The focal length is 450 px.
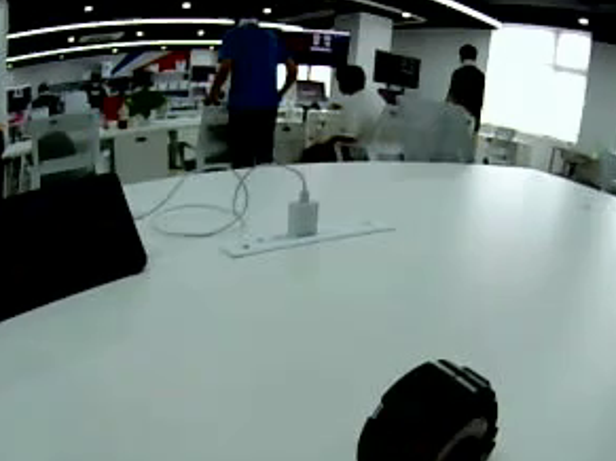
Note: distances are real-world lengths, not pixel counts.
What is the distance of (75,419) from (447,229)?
680 millimetres

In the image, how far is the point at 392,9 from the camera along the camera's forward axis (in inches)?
238.16

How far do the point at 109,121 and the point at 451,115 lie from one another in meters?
2.793

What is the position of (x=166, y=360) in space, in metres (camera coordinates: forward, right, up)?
(0.372, -0.127, -0.108)

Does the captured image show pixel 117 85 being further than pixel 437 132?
Yes

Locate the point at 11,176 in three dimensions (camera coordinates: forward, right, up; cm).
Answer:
(307.6, -236.6, 59.3)

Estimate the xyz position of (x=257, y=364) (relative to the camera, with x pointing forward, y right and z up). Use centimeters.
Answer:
(37.0, -4.5, -11.2)

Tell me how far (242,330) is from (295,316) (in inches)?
2.39

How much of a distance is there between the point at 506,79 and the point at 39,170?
5.942 metres

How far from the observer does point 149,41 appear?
6.415 m

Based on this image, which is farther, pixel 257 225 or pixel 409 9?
pixel 409 9

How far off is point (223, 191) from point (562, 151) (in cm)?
536.4

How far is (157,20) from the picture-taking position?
6.005m

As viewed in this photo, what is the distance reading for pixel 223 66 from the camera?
337.4cm

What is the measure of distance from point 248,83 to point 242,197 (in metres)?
2.596

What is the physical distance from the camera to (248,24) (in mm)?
3259

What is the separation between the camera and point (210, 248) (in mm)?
643

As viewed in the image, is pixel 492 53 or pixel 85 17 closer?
pixel 85 17

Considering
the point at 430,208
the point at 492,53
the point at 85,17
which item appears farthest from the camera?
the point at 492,53

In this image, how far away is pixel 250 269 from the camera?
0.569m

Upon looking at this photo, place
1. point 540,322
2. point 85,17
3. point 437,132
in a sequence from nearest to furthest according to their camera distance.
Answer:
point 540,322, point 437,132, point 85,17

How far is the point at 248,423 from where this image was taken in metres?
0.298

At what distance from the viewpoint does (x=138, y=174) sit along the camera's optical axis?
3381 mm
